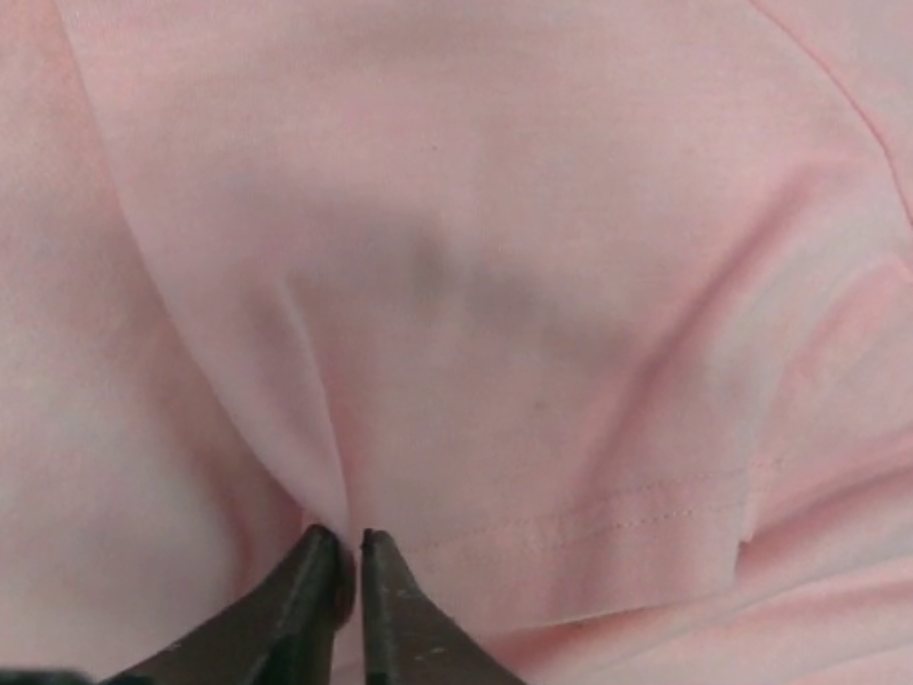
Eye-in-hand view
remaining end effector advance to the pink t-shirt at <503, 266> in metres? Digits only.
0.046

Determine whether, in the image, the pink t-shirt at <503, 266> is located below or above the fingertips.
above

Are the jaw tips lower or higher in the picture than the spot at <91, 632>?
higher

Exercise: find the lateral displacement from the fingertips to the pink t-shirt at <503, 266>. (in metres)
0.030 to the right

